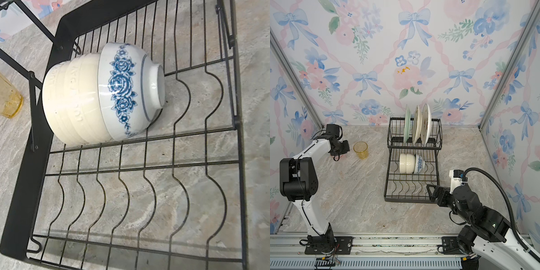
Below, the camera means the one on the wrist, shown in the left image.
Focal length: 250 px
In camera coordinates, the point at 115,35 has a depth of 48 cm.
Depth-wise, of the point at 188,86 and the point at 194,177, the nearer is the point at 194,177.
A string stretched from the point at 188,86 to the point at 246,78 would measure 7 cm.
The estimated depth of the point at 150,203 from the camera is 32 cm.
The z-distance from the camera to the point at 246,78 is 34 cm.
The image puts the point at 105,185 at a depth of 35 cm.
